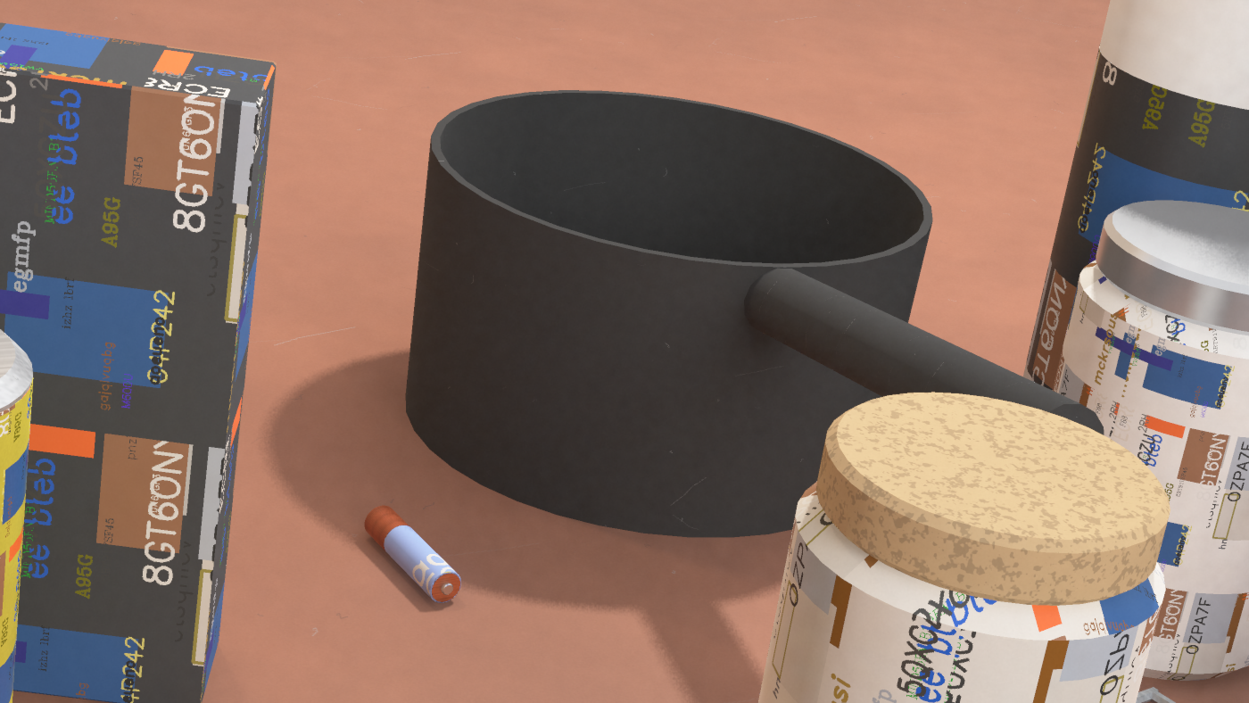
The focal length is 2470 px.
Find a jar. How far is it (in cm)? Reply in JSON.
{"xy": [968, 560], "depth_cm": 49.0}
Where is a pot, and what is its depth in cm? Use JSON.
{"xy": [660, 339], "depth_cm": 76.2}
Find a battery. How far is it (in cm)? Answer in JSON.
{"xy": [412, 554], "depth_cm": 73.4}
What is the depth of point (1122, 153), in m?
0.80
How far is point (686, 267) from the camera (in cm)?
75.2
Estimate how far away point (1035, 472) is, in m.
0.52
